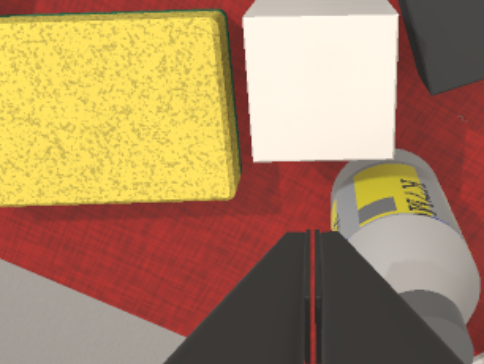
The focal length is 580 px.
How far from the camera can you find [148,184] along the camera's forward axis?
24.3 cm

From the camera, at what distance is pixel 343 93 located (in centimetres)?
19.3

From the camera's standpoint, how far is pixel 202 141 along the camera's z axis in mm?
232

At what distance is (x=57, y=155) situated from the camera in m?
0.242

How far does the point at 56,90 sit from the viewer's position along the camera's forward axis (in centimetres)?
23.1

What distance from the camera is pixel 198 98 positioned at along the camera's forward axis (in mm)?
225

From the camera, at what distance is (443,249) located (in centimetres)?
18.1
